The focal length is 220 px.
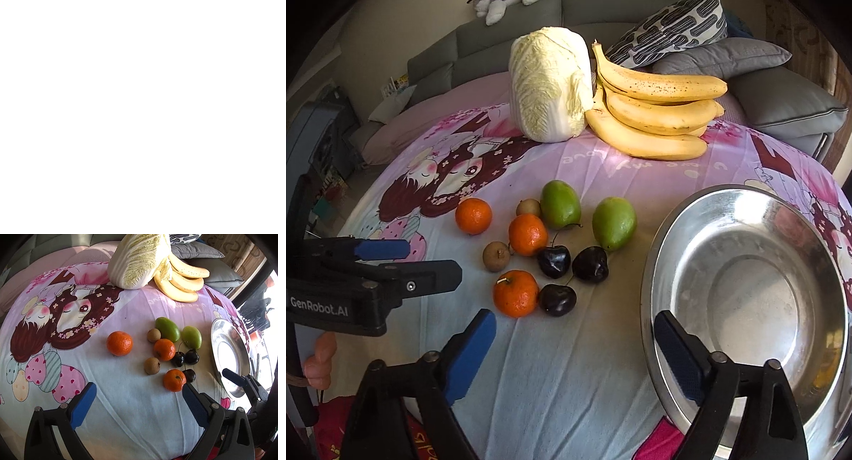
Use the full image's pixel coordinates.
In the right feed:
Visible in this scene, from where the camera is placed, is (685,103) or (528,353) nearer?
(528,353)

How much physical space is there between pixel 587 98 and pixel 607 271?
7.13 inches

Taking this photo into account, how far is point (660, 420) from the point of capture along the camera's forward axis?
0.305 feet

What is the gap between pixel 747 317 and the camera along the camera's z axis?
0.406 ft

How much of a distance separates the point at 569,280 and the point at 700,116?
0.251 metres

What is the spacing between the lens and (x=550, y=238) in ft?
0.655

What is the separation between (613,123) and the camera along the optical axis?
0.249 metres

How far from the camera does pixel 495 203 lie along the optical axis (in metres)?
0.244

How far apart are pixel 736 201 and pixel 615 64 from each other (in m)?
0.207

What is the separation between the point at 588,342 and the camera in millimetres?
139

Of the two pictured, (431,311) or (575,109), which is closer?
(431,311)

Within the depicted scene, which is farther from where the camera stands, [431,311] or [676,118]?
[676,118]

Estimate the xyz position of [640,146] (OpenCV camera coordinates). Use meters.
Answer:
(0.086, -0.104, 0.247)

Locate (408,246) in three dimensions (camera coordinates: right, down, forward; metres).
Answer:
(-0.156, 0.011, 0.171)

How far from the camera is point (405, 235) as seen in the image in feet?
0.801

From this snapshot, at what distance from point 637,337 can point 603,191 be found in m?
0.148

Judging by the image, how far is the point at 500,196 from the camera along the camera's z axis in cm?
25.0
